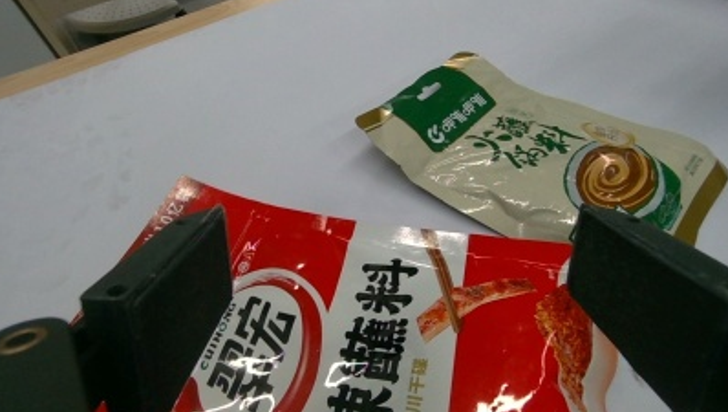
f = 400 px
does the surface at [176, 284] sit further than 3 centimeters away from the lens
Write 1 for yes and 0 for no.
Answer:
1
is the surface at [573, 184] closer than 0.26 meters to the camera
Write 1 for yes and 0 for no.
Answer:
1
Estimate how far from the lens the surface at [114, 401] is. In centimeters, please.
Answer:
It's about 6.3 centimeters away.
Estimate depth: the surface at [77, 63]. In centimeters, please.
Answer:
38.8 centimeters or so.
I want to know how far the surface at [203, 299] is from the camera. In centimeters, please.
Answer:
Approximately 8.2 centimeters.
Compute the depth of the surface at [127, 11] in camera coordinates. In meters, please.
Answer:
1.532 meters, roughly.
